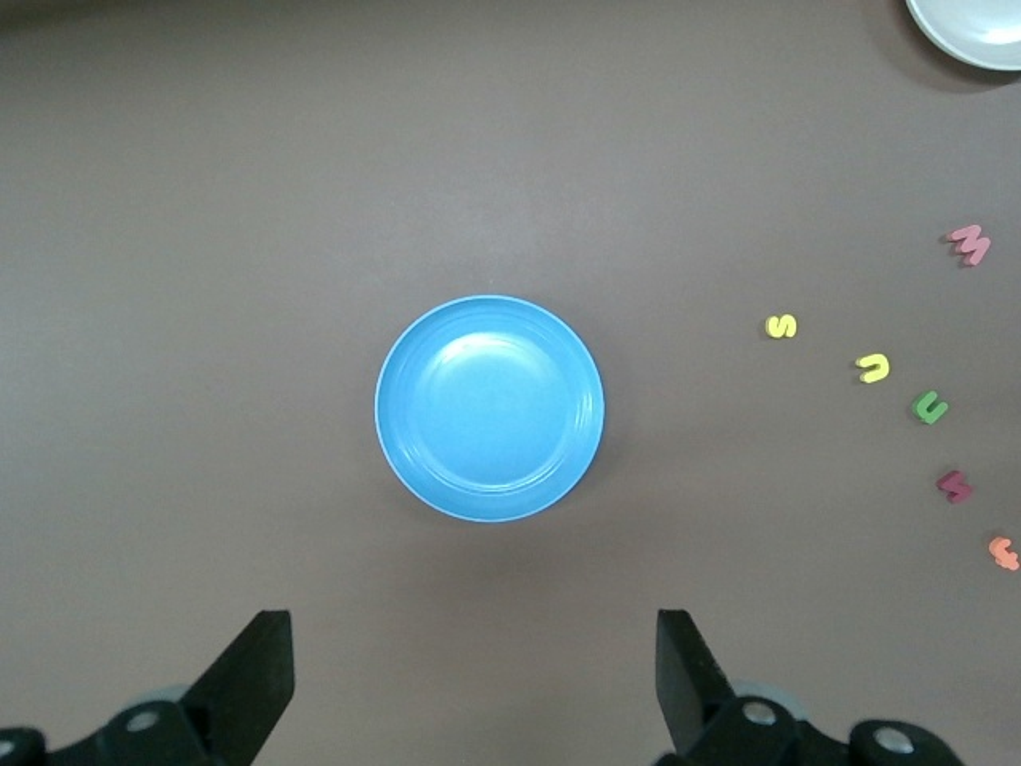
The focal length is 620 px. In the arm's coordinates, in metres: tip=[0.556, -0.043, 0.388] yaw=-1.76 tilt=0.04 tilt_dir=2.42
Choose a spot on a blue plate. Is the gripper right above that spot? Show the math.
Blue plate: at (490, 407)
Going straight down, the gripper lands at: (512, 407)
Gap right in the image ≈ -0.019 m
Gap up in the image ≈ -0.001 m
Image right, in the arm's axes = (cos(yaw), sin(yaw)) = (cos(-1.76), sin(-1.76)) = (-0.188, -0.982)
Image up, in the arm's axes = (-sin(yaw), cos(yaw)) = (0.982, -0.188)
Move = gap right * image right + gap up * image up = -0.019 * (-0.188, -0.982) + (-0.001) * (0.982, -0.188) = (0.003, 0.019) m
Goal = tip + move = (0.556, -0.043) + (0.003, 0.019) = (0.559, -0.024) m
Length of the move = sqrt(0.003^2 + 0.019^2) = 0.019 m
Lined up (within 0.02 m)? 0.019 < 0.02, so yes
